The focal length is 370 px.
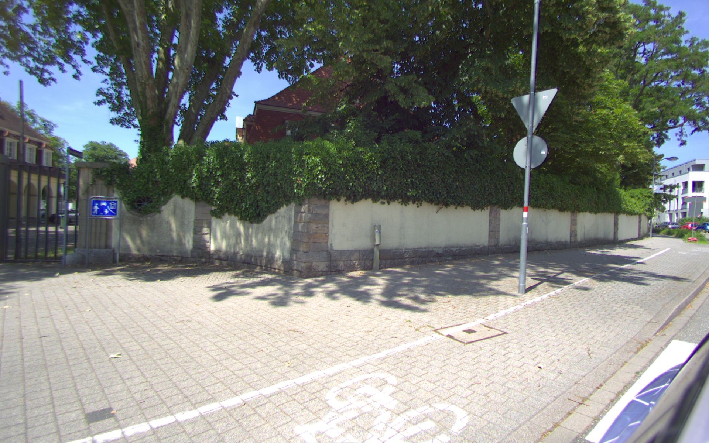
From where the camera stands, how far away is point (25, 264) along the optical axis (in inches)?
401

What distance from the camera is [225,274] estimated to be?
850 centimetres

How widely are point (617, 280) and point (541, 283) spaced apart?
1883 mm

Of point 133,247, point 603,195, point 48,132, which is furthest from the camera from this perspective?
point 48,132

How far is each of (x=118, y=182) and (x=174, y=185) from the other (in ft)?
5.54

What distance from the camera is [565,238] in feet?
48.3

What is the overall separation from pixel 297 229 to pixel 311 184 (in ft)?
3.56

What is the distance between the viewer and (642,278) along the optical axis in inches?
321

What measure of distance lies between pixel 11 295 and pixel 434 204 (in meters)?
9.24

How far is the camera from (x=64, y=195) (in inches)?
383

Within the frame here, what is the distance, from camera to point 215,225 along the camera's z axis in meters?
10.5

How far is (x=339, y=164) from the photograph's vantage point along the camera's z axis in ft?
27.2

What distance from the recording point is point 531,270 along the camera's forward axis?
884 cm

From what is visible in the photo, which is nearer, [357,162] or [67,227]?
[357,162]

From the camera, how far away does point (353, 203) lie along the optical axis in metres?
8.85

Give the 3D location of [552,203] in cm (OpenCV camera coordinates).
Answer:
(750, -50, 1352)

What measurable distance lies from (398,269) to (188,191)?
6.30 meters

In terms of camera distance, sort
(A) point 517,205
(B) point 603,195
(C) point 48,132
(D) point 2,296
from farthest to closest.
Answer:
(C) point 48,132, (B) point 603,195, (A) point 517,205, (D) point 2,296

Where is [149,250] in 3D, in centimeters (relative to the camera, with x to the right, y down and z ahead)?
(-599, 94, 1093)

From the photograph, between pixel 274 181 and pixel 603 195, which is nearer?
pixel 274 181

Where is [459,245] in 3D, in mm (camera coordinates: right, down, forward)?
(3253, 812, 10855)

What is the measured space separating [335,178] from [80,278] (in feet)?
19.8

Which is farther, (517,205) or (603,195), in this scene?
(603,195)
